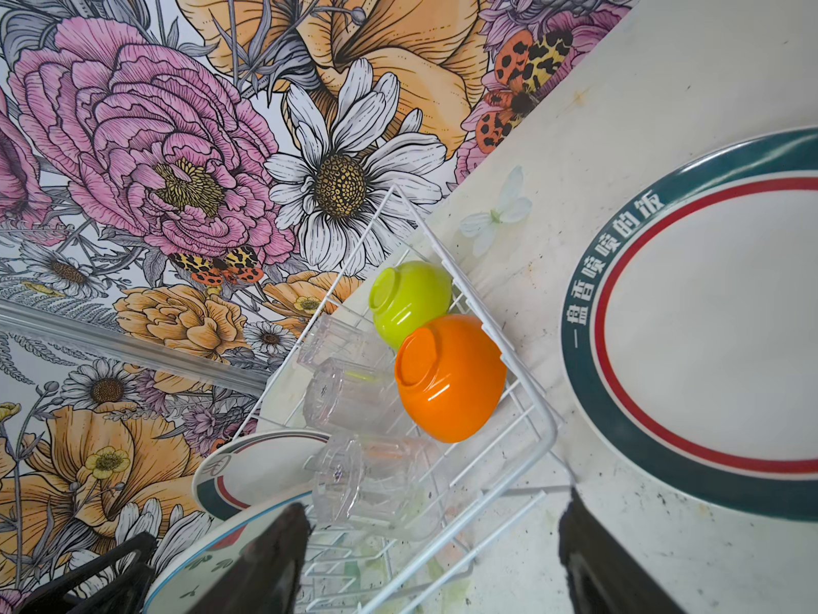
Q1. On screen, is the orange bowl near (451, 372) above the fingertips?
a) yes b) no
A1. a)

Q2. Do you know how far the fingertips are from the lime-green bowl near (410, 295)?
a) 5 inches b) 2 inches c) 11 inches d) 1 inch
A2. c)

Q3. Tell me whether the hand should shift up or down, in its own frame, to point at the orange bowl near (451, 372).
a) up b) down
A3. b)

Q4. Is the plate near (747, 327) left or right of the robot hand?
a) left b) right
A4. b)

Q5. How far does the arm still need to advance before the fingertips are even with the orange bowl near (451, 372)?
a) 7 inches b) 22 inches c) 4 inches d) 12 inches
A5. a)

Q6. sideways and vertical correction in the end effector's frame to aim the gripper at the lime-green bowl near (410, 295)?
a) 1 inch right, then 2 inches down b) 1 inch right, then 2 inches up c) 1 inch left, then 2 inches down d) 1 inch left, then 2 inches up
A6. c)

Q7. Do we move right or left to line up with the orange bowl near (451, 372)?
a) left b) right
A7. b)

